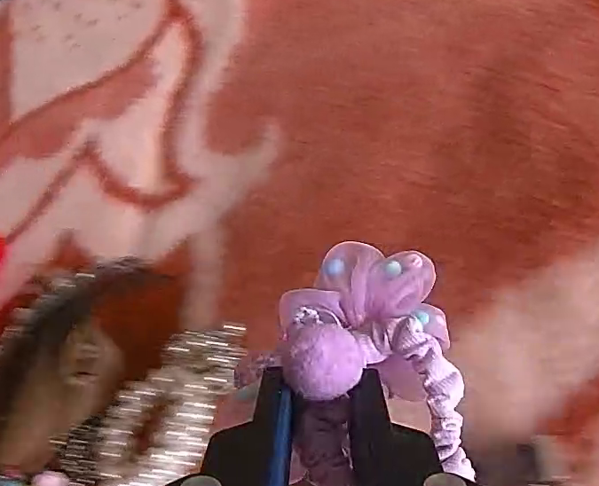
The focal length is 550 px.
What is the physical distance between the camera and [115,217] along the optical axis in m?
0.33

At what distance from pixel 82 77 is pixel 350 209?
0.28m

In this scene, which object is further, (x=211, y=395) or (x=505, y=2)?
(x=505, y=2)

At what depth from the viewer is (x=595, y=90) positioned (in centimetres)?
22.3

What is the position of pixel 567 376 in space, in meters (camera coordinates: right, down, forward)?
(0.088, 0.044, 0.162)

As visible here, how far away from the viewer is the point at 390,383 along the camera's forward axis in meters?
0.12

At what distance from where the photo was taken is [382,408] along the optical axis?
0.10m

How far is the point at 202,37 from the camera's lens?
388 mm

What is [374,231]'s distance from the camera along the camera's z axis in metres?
0.24

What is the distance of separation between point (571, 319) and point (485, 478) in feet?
0.21

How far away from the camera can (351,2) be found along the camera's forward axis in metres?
0.34

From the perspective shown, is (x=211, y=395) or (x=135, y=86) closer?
(x=211, y=395)

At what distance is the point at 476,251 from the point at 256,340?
99 millimetres

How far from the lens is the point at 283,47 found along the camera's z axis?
1.135ft

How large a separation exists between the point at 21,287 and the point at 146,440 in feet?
0.50

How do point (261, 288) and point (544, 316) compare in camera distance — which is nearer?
point (544, 316)

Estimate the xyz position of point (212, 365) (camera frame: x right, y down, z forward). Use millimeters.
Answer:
(-36, 51, 223)

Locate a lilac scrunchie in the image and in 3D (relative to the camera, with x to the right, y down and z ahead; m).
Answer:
(358, 335), at (0.014, 0.022, 0.125)
